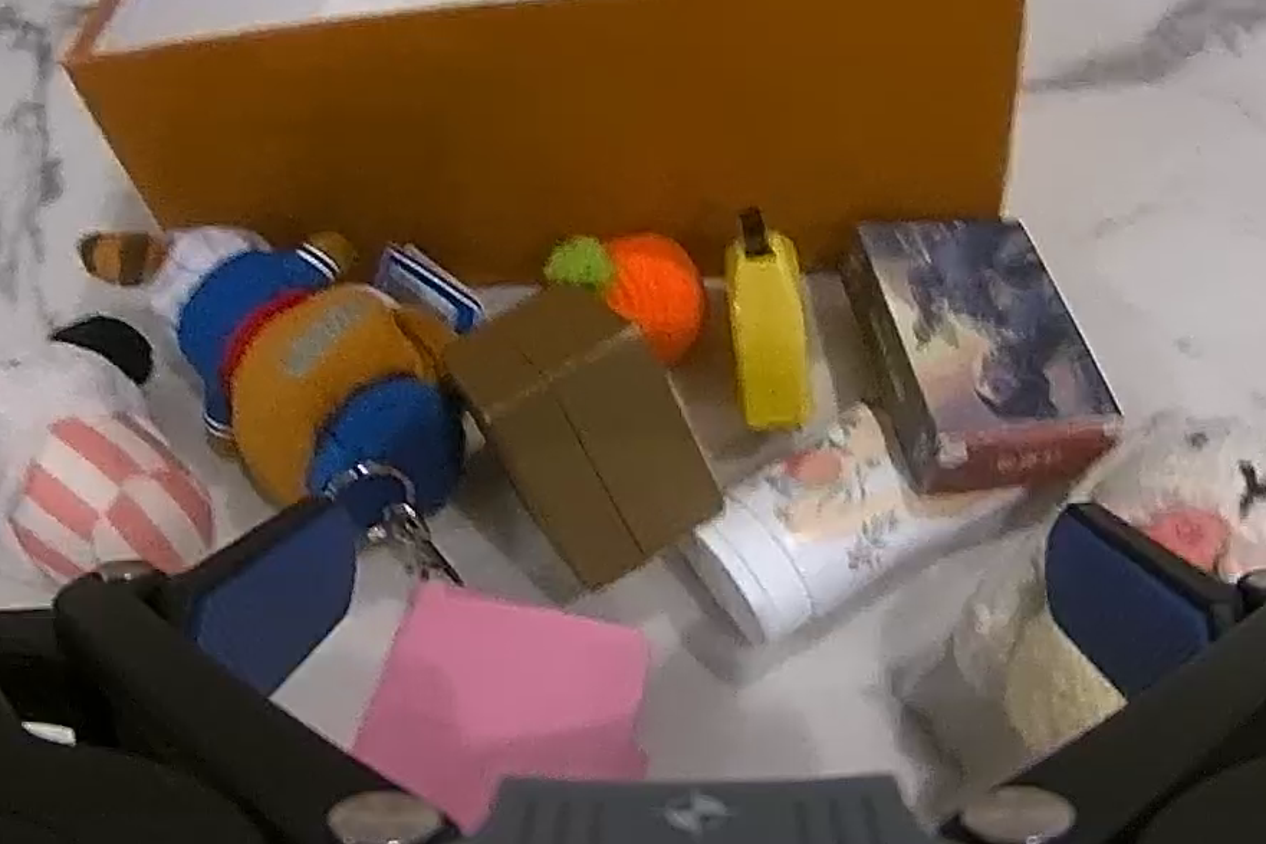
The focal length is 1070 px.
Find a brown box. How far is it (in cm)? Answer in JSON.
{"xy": [587, 434], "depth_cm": 23.5}
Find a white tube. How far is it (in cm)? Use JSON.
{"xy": [815, 544], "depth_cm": 25.1}
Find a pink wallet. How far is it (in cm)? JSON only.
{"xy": [509, 699], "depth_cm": 22.7}
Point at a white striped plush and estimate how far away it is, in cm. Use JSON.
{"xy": [49, 478], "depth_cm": 23.1}
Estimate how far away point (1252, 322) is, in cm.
31.7
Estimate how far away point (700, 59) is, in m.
0.27
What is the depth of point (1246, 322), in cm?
31.7
